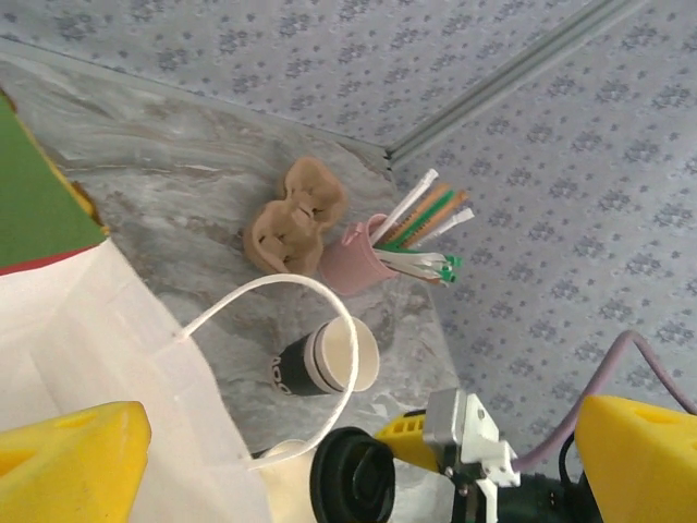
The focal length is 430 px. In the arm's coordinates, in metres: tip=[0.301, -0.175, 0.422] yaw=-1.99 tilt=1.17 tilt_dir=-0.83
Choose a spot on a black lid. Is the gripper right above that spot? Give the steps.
Black lid: pixel (352, 474)
Where the gripper would land: (19, 497)
Error right in the image ≈ 0.182 m
Error up in the image ≈ 0.016 m
Image right, in the arm's axes = (cos(yaw), sin(yaw)) = (cos(-1.99), sin(-1.99)) = (-0.407, -0.913)
Image up, in the arm's axes = (-sin(yaw), cos(yaw)) = (0.913, -0.407)
Move = error right · image right + error up · image up = 0.182 · (-0.407, -0.913) + 0.016 · (0.913, -0.407) = (-0.059, -0.173) m
Goal = tip + move = (0.301, -0.175) + (-0.059, -0.173) = (0.242, -0.348) m
Distance to move = √((-0.059)² + (-0.173)²) = 0.183 m
Lined up (within 0.02 m)? 0.183 ≥ 0.02, so no
